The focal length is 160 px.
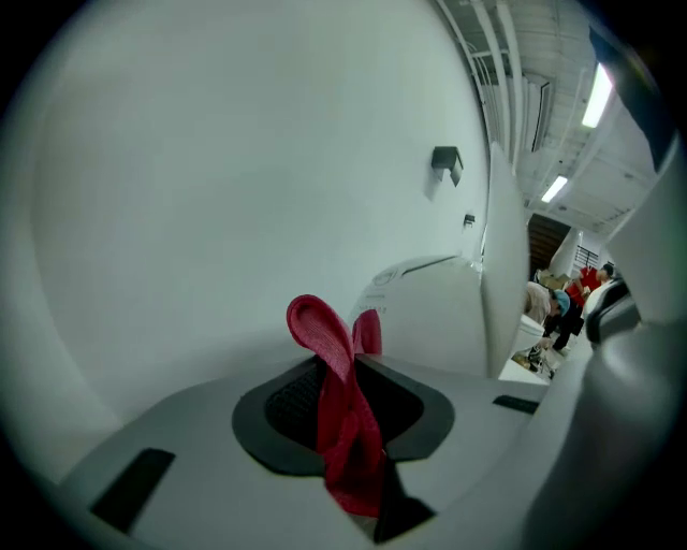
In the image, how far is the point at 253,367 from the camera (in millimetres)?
339

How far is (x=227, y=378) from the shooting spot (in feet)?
0.919

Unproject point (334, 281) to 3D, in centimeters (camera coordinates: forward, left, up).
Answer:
(42.8, 2.5, -2.2)

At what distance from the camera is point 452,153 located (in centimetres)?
50.5

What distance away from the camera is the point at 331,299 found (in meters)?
0.439

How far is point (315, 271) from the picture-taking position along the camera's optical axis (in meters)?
0.378

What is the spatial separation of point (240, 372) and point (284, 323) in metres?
0.165

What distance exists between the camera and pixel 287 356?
401mm

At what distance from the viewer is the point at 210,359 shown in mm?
253

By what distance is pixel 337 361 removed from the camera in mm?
92

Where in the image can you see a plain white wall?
(216,162)

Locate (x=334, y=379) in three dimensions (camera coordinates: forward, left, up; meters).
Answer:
(0.093, 0.006, -0.068)
